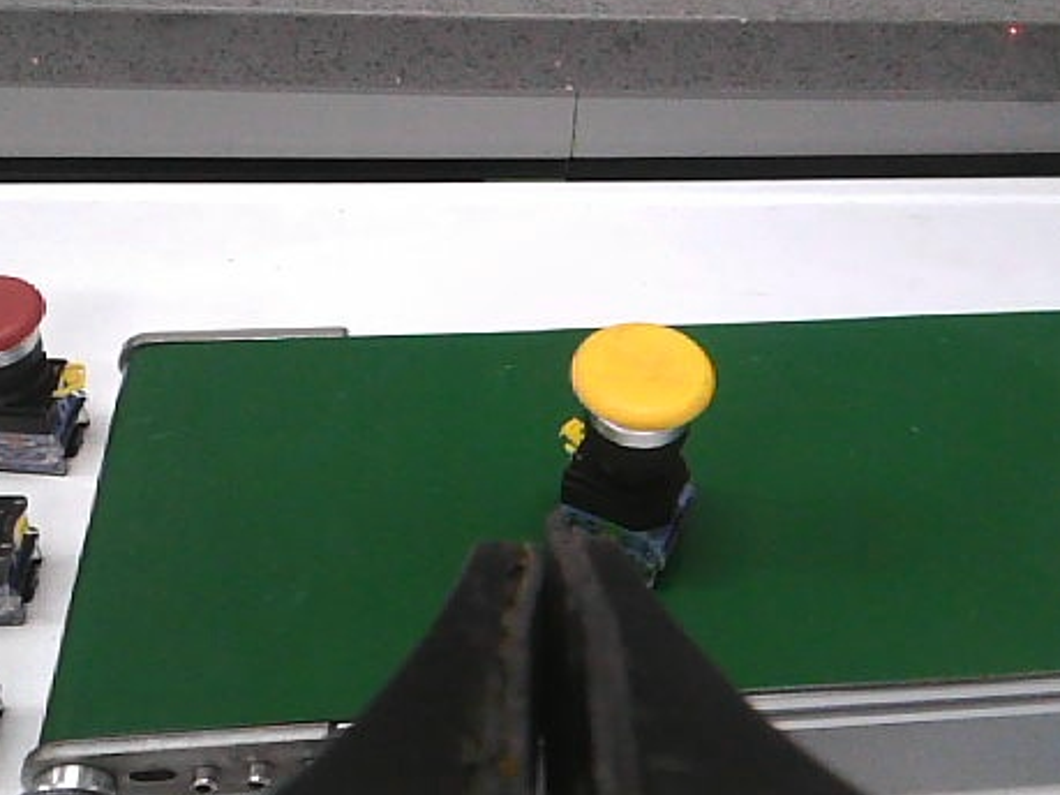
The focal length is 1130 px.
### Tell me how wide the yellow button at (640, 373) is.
3.9 centimeters

